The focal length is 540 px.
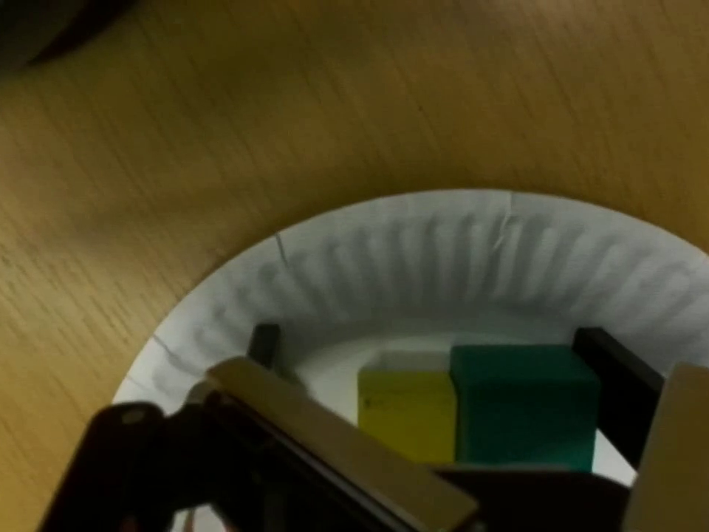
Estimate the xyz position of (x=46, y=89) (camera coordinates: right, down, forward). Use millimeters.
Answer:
(-87, -50, 149)

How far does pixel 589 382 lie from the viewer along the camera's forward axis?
0.468ft

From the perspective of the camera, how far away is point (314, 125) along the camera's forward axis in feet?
0.49

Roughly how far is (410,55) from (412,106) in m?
0.01

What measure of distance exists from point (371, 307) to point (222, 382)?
5.8 cm

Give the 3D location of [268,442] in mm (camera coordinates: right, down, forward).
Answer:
(-15, 31, 93)

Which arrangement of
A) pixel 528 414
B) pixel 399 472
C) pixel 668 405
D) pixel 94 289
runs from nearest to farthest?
pixel 399 472 < pixel 668 405 < pixel 528 414 < pixel 94 289

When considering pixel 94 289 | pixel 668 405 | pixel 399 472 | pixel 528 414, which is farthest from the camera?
pixel 94 289

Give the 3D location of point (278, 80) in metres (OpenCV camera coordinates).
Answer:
(-0.021, -0.051, 0.148)

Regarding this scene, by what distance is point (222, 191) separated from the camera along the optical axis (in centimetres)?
15.5

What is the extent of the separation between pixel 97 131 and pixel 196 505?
4.16 inches

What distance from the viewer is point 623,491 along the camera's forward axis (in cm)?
9.1

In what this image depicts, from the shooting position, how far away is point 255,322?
0.16 m

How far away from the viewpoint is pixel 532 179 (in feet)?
0.50

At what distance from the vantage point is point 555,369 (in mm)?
147

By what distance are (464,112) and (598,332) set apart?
0.237 ft

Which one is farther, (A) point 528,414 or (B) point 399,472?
(A) point 528,414

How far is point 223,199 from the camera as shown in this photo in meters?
0.16

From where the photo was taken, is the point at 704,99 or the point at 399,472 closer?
the point at 399,472

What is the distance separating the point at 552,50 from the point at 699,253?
0.219 feet

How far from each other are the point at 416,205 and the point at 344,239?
0.02m

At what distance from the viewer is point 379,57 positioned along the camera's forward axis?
0.15 metres
